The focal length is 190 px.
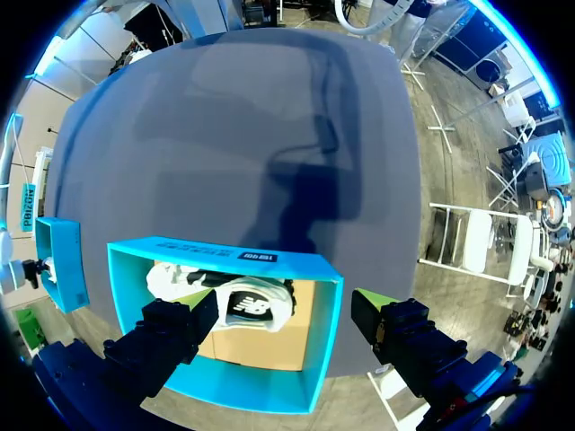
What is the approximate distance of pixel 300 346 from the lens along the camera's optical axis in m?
0.349

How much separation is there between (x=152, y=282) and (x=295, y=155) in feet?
1.223

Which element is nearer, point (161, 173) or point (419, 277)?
point (161, 173)

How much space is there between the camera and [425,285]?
114.4 cm

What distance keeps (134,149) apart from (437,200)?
70.21 inches

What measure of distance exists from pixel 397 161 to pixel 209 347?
0.604 metres

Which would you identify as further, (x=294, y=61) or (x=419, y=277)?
(x=419, y=277)

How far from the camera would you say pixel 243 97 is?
353mm

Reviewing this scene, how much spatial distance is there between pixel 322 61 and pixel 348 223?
41.1 centimetres

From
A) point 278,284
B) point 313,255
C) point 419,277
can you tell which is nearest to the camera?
point 278,284

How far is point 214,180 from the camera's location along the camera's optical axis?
0.352 m

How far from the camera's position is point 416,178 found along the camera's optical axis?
35.6cm

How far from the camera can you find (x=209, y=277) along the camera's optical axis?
28.1cm

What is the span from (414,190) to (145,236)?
0.623 metres

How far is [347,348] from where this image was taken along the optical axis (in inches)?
13.93

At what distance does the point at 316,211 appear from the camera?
1.159ft

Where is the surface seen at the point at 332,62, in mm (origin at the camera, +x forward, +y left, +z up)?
(353, -120, 405)

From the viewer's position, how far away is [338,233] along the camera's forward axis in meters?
0.354

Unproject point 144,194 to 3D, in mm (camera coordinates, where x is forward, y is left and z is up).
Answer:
(352, 332, 59)

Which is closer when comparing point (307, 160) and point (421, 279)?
point (307, 160)

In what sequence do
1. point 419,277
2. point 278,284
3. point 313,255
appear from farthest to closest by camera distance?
1. point 419,277
2. point 313,255
3. point 278,284

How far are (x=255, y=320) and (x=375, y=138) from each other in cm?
42.6

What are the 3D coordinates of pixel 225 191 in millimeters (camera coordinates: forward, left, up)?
(352, 116, 54)
